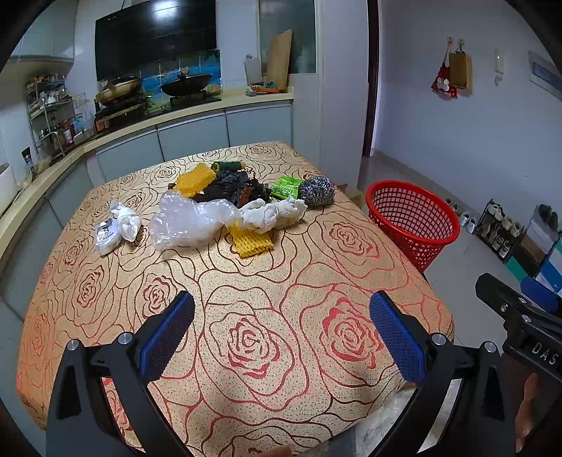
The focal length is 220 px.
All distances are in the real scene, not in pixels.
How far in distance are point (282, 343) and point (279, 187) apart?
25.0 cm

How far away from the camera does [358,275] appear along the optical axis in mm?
244

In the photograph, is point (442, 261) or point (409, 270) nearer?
point (409, 270)

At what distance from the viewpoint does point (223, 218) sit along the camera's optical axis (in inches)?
10.11

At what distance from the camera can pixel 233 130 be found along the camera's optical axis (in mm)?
1040

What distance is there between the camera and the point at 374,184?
1.363ft

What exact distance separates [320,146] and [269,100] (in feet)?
1.259

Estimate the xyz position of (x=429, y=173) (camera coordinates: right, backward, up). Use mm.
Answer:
(1489, -1738, 603)

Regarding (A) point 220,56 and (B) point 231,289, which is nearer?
(B) point 231,289

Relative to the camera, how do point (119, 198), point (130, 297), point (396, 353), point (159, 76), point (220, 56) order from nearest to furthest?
point (396, 353) < point (130, 297) < point (119, 198) < point (159, 76) < point (220, 56)

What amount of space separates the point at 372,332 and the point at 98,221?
1.755ft

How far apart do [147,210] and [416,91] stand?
2322 mm

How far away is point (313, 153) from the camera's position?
3.580 ft

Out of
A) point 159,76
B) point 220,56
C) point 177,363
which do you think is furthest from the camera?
point 220,56

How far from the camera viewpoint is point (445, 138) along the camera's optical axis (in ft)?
4.623

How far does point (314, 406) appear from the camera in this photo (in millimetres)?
137

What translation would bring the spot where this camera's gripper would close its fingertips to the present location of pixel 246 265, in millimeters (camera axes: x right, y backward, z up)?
(-42, -131, -4)

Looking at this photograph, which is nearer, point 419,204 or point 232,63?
point 419,204

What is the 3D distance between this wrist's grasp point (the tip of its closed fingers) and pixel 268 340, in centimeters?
8.9

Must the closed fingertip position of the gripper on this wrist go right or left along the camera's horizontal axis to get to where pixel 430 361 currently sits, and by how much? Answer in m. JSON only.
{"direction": "right", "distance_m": 0.054}

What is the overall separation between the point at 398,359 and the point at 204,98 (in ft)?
4.640

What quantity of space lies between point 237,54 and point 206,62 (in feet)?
0.779

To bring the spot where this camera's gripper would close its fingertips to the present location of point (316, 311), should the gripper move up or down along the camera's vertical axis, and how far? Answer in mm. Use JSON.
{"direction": "down", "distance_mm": 45}

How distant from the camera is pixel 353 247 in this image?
279 mm

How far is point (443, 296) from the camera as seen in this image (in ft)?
2.960

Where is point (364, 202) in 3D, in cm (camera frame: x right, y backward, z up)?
(48.1, -117.9, 17.9)

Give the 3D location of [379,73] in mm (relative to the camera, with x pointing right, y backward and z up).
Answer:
(1075, -1698, 1737)
